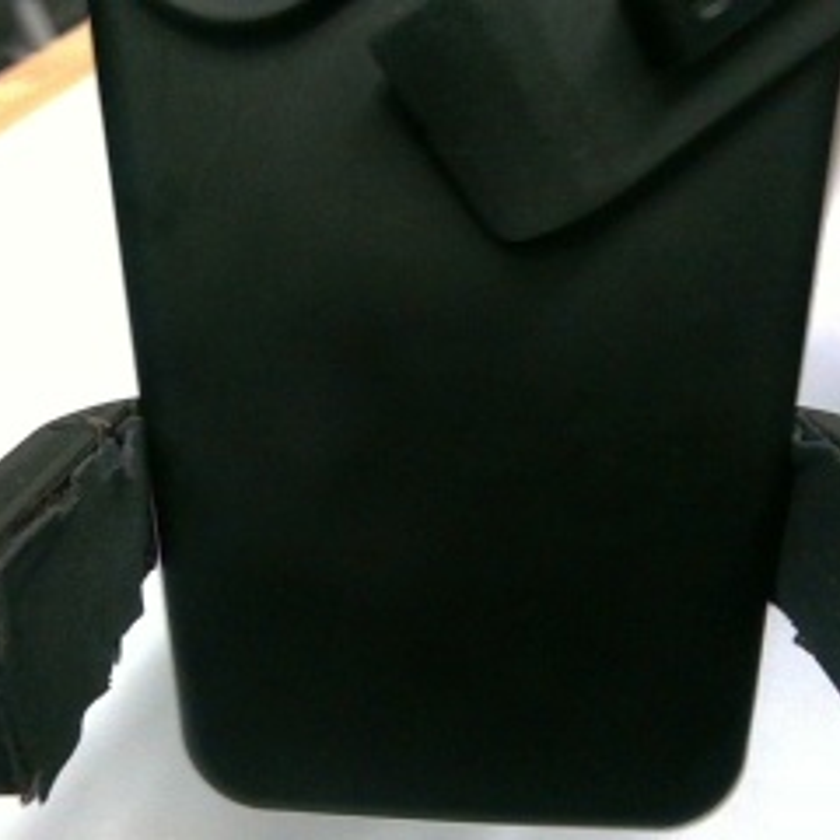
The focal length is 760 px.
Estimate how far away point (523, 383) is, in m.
0.083
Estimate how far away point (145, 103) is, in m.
0.079
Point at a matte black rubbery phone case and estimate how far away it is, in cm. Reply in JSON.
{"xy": [470, 218], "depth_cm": 7.8}
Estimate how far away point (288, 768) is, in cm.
9.9
